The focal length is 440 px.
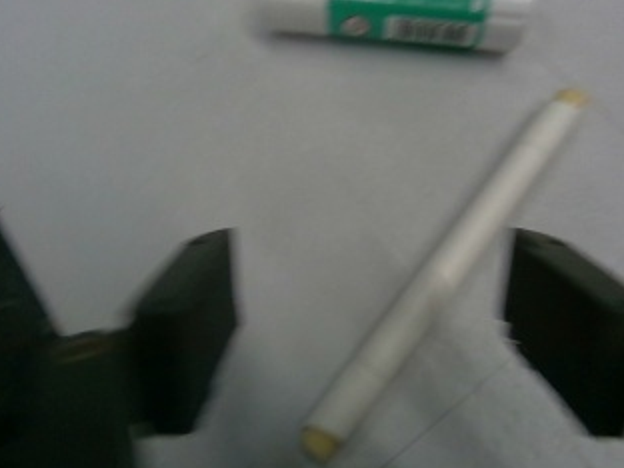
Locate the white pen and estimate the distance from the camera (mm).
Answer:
(449, 273), 134 mm

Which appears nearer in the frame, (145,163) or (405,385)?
(405,385)

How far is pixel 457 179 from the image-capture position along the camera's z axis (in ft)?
0.502

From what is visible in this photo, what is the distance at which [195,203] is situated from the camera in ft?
0.527

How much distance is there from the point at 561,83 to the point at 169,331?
16.5 centimetres

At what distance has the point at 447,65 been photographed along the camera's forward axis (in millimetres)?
166

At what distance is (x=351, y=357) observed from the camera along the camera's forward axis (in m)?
0.140

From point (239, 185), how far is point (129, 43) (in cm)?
8.3

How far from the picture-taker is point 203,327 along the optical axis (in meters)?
0.077

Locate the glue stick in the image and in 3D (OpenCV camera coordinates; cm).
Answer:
(399, 17), at (3.1, -7.7, 15.3)

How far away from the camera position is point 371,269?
147 mm

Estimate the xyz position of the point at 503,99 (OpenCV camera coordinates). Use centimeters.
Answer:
(7.2, -5.1, 16.0)

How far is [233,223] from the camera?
0.514ft

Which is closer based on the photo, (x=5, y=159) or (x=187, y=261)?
(x=187, y=261)

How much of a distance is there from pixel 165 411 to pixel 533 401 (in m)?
0.112

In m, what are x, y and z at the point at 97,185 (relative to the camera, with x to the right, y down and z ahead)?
(-0.081, -0.019, 0.167)

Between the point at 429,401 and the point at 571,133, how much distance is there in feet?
0.355

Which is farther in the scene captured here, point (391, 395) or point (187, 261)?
point (391, 395)

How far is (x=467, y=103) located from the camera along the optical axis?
0.528ft
